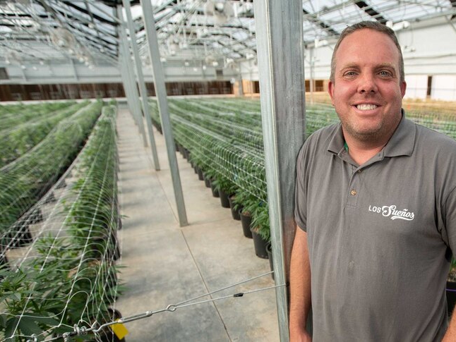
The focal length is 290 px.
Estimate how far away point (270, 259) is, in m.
2.812
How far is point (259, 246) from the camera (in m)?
3.223
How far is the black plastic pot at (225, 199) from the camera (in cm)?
457.0
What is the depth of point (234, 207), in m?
4.176
